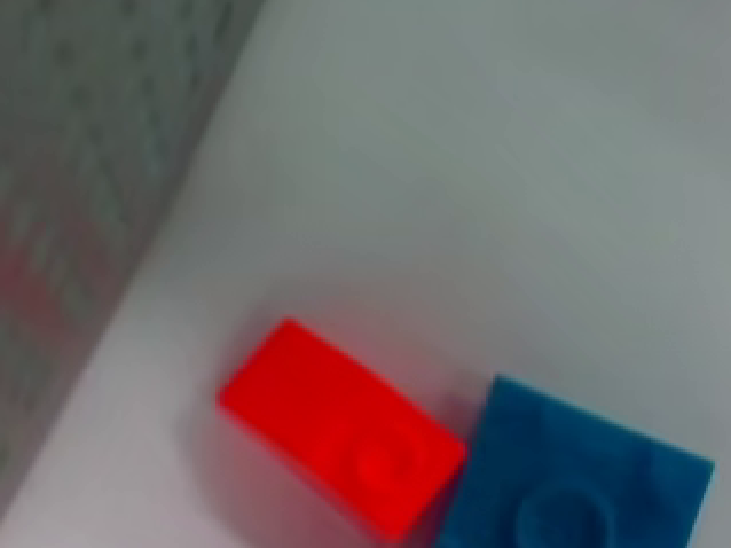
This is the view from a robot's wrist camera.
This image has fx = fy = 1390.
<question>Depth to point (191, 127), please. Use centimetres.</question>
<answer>19.2</answer>
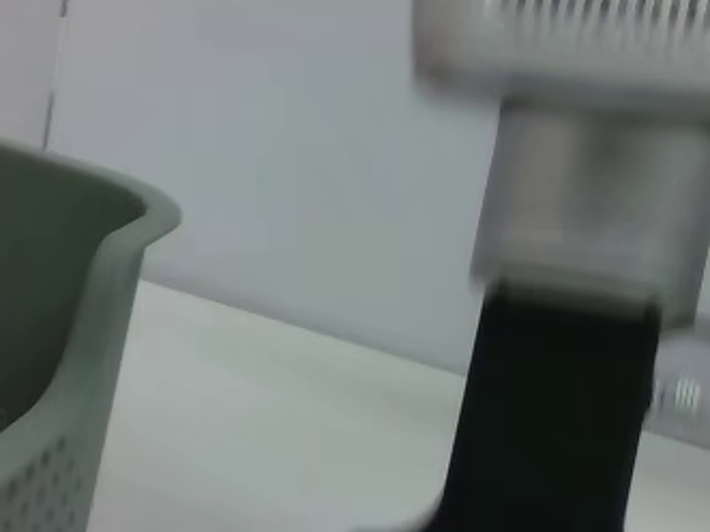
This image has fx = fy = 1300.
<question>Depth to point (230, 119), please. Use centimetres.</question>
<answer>90.9</answer>
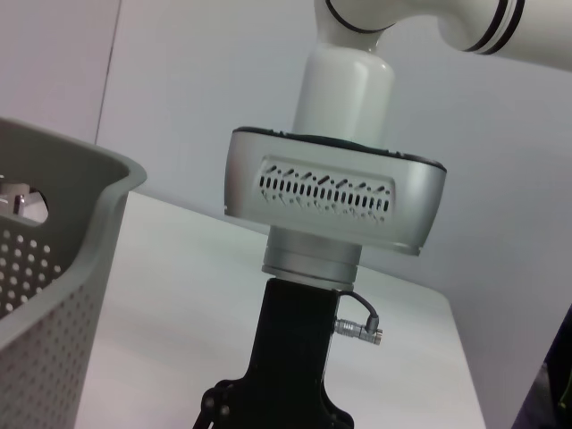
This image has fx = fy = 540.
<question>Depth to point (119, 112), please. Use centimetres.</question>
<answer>86.8</answer>
